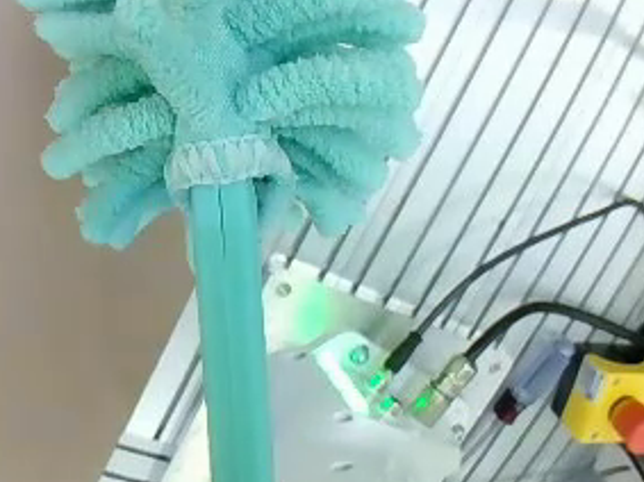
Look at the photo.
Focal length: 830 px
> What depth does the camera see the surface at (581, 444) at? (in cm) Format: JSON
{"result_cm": 77.1}
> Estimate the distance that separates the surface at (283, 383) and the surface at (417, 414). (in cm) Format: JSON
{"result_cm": 10.5}
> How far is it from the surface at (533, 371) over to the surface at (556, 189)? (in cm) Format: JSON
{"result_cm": 16.3}
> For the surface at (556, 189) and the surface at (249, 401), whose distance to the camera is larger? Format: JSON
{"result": "surface at (556, 189)"}
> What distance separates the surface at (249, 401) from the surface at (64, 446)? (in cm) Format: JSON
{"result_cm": 38.0}
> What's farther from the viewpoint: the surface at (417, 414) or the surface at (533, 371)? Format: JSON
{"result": "surface at (533, 371)"}
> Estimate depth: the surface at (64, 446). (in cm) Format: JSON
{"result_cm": 45.6}
